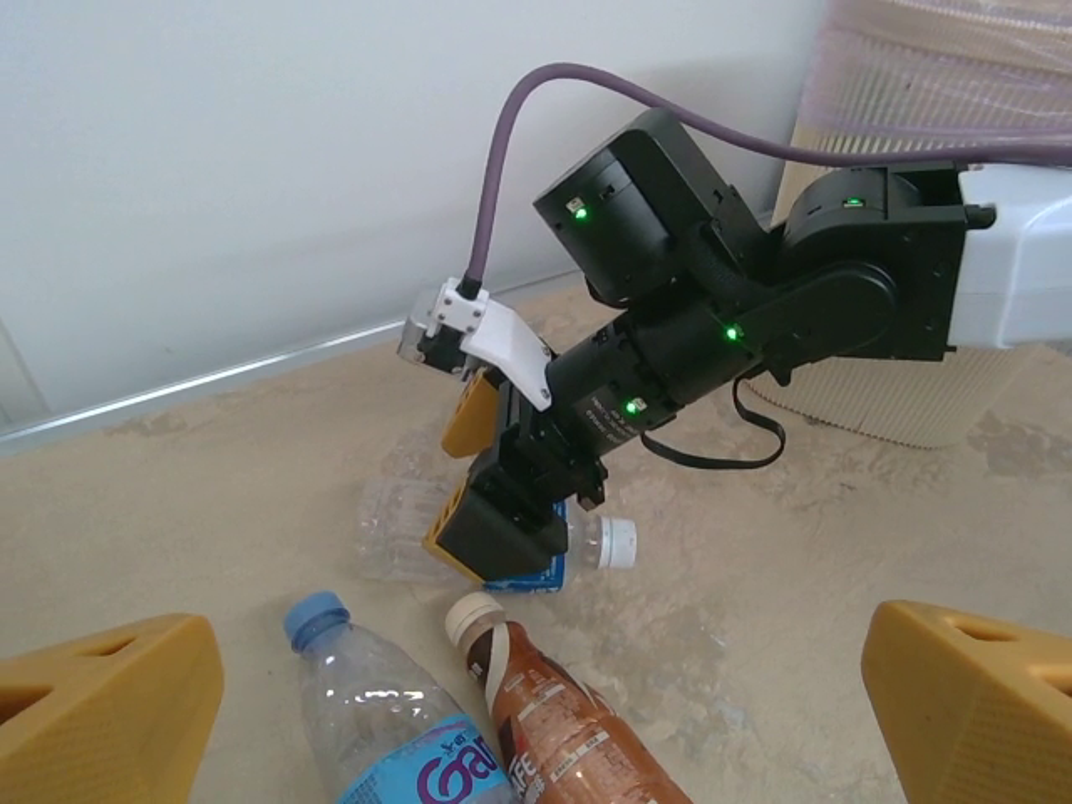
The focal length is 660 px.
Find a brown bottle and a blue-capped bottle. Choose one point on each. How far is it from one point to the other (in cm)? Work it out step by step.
Brown bottle: pixel (572, 752), depth: about 28.0 cm
Blue-capped bottle: pixel (392, 741), depth: about 28.7 cm
Difference across the image: about 7.9 cm
Depth difference = 28.7 - 28.0 = 0.7 cm
Straight-line distance = sqrt(difference across the image^2 + depth difference^2) = sqrt(7.9^2 + 0.7^2) = 7.9 cm
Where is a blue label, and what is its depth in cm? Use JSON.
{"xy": [448, 766], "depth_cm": 27.7}
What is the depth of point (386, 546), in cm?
40.0
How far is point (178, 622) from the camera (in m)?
0.088
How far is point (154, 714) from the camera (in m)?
0.081
